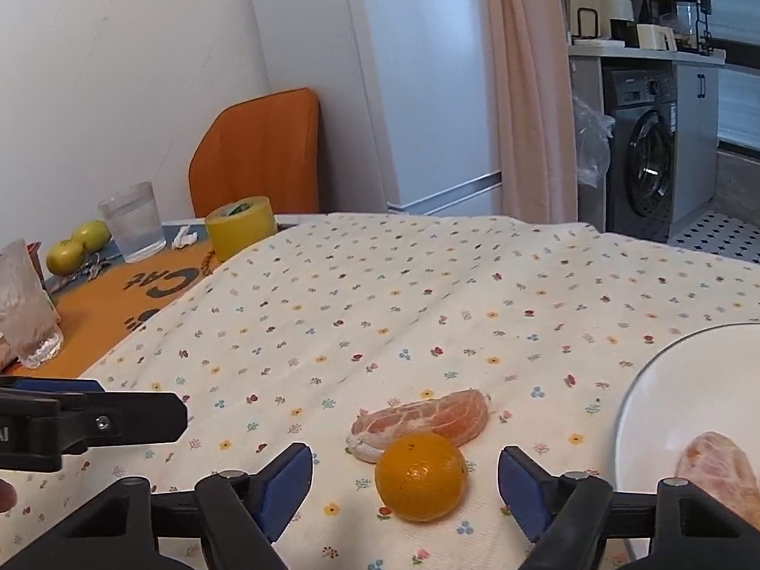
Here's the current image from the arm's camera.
Q: Not the length, the width: how wide is the orange near (420, 476), in millimeters?
A: 37
Q: What's the range from the camera to the white plate, in millimeters?
A: 191
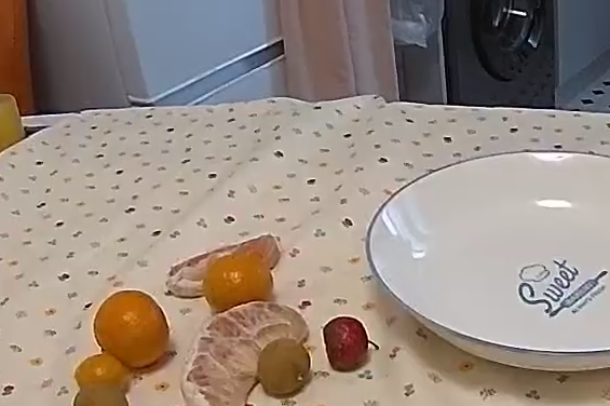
Q: Not the length, the width: how wide is the small orange near (129, 323), in millimeters?
A: 43
Q: What's the range from the camera to the plate, in millimeters?
A: 457
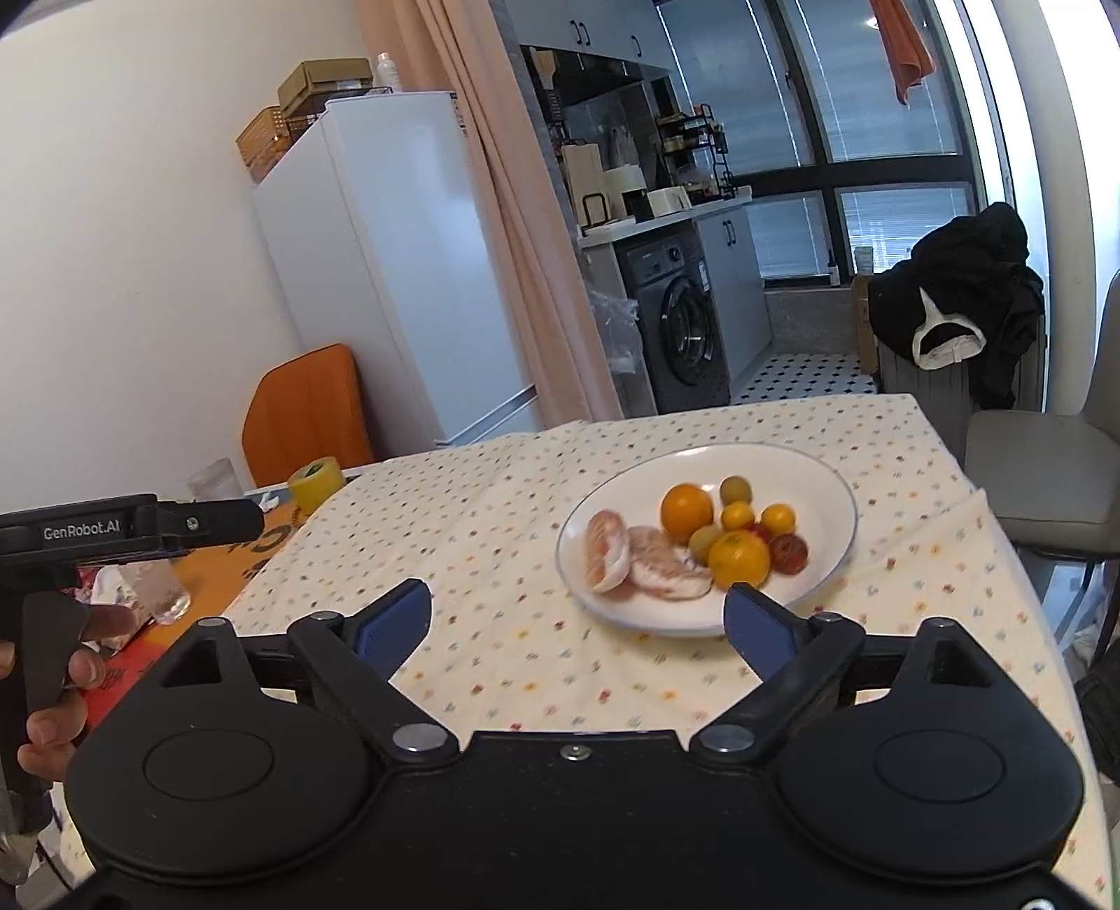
Q: What's the range from the camera to the orange near (686, 507), in millimeters?
A: 357
